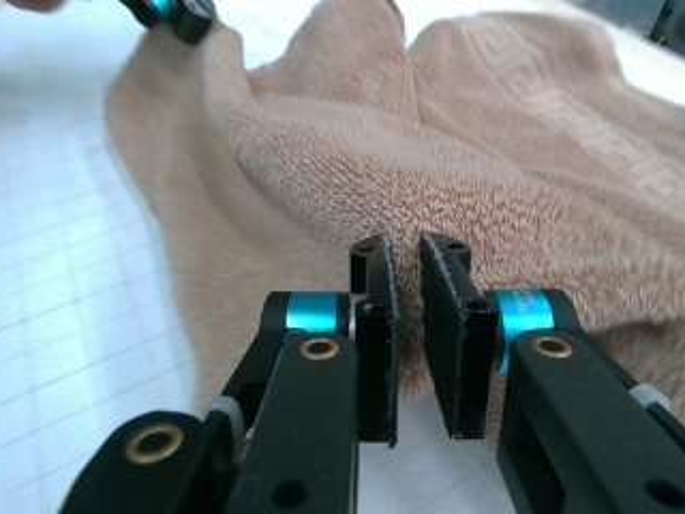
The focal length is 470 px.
Quick check: how far is the spot at pixel (33, 46) from the spot at pixel (48, 174)?
[A] 19 cm
[B] 9 cm
[A]

How far is the spot at pixel (157, 371) from where the picture was taken?
[A] 65 cm
[B] 11 cm
[C] 36 cm
[D] 20 cm
[D]

distance from the spot at pixel (536, 112) to the spot at pixel (465, 444)?
[A] 3 cm
[B] 6 cm
[C] 12 cm
[D] 24 cm
[D]

How much more remote from the camera is the spot at pixel (33, 46) than the spot at pixel (465, 444)?
[A] 14 cm
[B] 22 cm
[B]

camera to the spot at pixel (317, 159) distance pls
[A] 17 cm
[B] 8 cm
[A]

